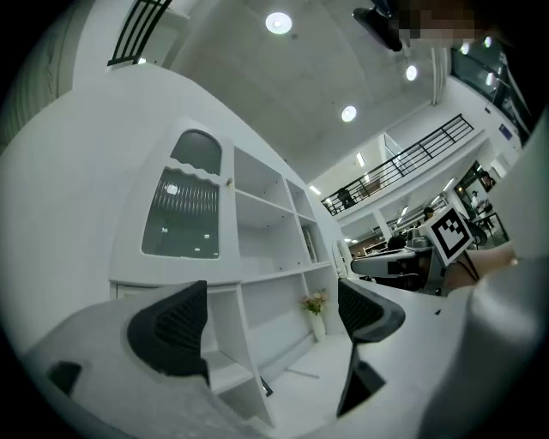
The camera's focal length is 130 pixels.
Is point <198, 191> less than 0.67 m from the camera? Yes.
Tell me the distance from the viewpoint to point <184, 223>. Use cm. Its depth is about 27.9 cm.
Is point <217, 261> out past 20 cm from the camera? Yes.
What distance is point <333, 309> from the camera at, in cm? Somewhere near 71.0 cm.
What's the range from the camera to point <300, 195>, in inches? 41.9 in, roughly.
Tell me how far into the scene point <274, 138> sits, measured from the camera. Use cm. Maybe 469.2 cm.
